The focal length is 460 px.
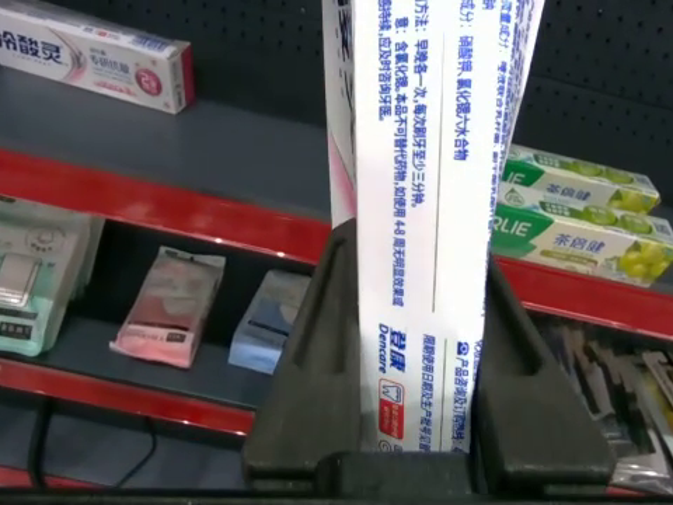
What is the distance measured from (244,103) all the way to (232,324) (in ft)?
1.33

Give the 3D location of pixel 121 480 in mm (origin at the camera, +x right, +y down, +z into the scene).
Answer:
(-451, 479, 993)

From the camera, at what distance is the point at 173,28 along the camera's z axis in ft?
2.04

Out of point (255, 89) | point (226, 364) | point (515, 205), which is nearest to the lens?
point (515, 205)

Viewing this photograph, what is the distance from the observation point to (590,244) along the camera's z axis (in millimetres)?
370

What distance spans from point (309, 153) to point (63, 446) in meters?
0.96

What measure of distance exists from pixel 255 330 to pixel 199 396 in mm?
127

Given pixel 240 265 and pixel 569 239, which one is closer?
pixel 569 239

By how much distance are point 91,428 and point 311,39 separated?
96.2 cm

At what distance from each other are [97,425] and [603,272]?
109.0 cm

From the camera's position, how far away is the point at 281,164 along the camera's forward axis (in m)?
0.44

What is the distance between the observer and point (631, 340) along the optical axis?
82.6 cm

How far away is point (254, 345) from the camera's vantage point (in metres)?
0.73

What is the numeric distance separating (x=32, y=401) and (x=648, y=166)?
4.159 ft

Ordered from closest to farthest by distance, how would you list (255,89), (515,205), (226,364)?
(515,205) → (255,89) → (226,364)

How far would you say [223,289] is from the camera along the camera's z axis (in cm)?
82.5

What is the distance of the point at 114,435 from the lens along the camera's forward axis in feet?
3.47

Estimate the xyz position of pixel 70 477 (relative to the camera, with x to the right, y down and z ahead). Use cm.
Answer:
(-55.2, 46.9, 99.0)

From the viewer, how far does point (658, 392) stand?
2.508 ft

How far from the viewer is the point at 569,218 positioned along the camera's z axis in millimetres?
362

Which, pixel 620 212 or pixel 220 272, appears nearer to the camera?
pixel 620 212

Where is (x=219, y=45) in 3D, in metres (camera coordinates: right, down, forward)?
(-0.157, -0.276, 0.625)

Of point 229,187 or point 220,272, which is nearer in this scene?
point 229,187
